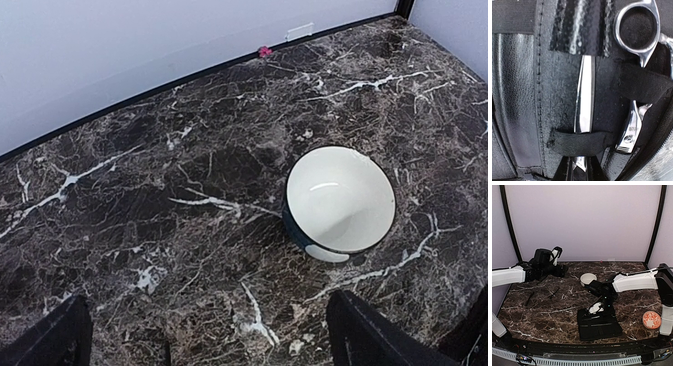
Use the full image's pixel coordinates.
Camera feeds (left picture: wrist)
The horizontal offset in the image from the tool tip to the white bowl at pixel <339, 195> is 0.142 m to the right.
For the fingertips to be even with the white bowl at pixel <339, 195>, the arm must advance 0.203 m.
